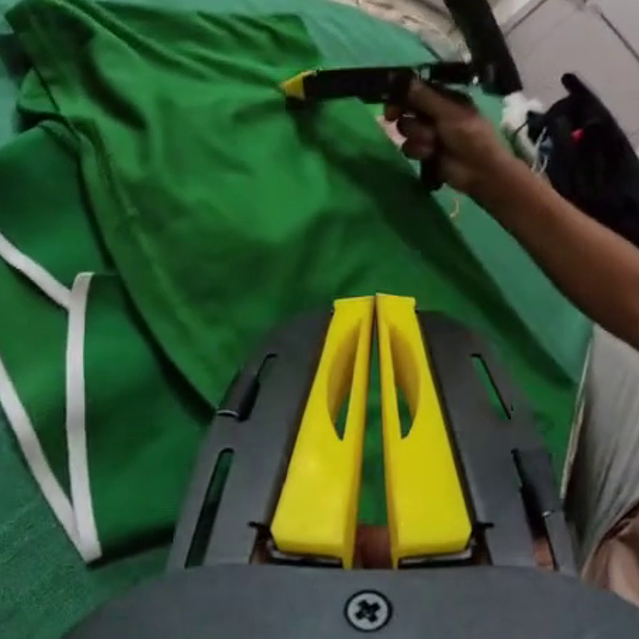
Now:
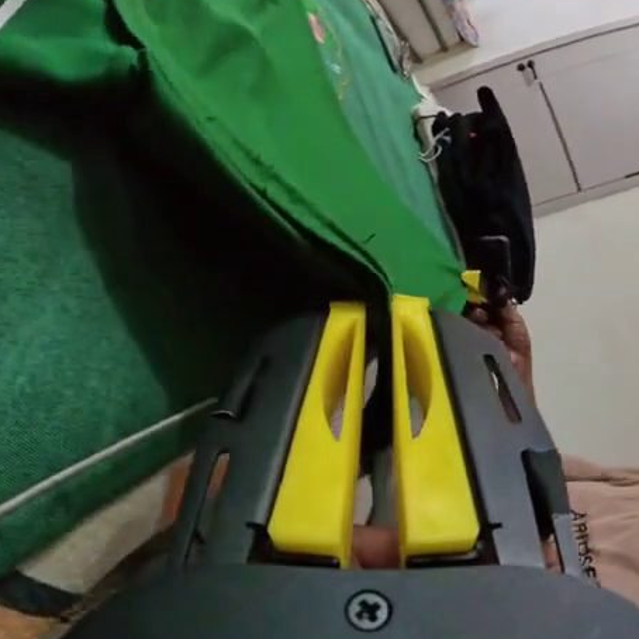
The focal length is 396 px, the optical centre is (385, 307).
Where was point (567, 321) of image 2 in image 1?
out of view
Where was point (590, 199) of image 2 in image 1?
out of view
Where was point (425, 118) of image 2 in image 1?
[519, 130]
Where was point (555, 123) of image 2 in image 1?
[623, 42]
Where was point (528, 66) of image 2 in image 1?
out of view
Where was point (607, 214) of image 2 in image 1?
out of view
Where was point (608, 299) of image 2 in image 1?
out of view
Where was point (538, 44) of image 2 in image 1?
out of view
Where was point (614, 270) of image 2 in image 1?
out of view
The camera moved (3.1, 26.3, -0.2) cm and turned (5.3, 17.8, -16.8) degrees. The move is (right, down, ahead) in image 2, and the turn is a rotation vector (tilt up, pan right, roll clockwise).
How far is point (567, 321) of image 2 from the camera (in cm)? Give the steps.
Same point in image 1: out of view, so can't triangulate
Depth: about 302.5 cm
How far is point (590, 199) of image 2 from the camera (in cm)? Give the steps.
Same point in image 1: out of view, so can't triangulate
Depth: about 283.0 cm
